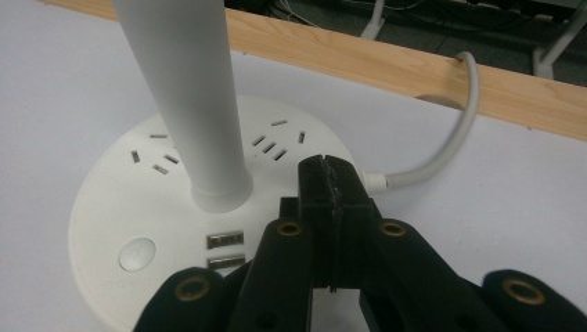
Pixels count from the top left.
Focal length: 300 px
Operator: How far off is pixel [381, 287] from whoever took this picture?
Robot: approximately 6.5 cm
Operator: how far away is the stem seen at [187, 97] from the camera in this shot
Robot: approximately 7.5 cm
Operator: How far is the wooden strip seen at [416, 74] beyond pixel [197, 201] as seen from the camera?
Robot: approximately 14.6 cm
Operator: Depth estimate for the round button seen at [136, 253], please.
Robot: approximately 10.4 cm
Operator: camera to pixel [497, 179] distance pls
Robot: approximately 16.6 cm
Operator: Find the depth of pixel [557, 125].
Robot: approximately 22.4 cm
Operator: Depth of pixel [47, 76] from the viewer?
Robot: approximately 20.8 cm
